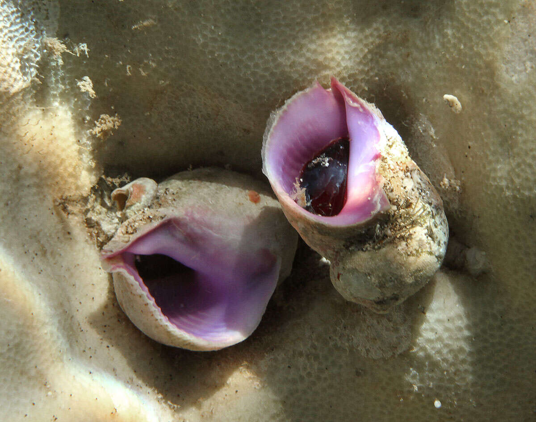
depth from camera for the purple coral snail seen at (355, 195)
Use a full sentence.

From the look of it, the purple coral snail seen at (355, 195) is 51 mm from the camera.

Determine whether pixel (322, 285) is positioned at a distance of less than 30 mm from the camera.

no

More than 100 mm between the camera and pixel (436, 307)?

no

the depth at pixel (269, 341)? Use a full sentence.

Pixel (269, 341) appears at a camera distance of 66 mm.

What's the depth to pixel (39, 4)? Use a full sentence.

Looking through the camera, pixel (39, 4) is about 56 mm away.

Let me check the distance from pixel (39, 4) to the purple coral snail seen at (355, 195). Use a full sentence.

Going straight from pixel (39, 4) to the purple coral snail seen at (355, 195) covers 49 mm.

